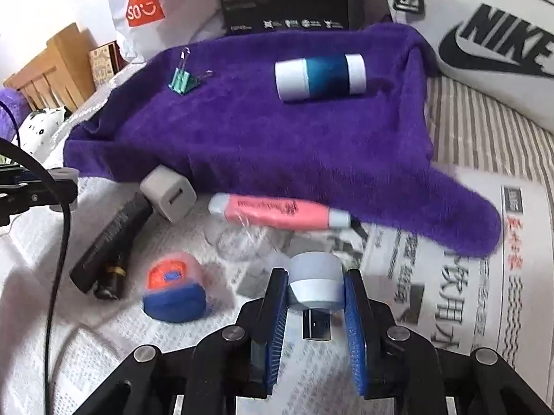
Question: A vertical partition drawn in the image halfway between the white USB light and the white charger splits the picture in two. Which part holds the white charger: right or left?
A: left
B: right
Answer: A

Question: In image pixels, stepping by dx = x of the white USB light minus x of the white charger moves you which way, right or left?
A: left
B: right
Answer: B

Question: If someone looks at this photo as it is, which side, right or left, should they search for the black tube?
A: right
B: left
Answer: B

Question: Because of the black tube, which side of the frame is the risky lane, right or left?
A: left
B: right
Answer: A

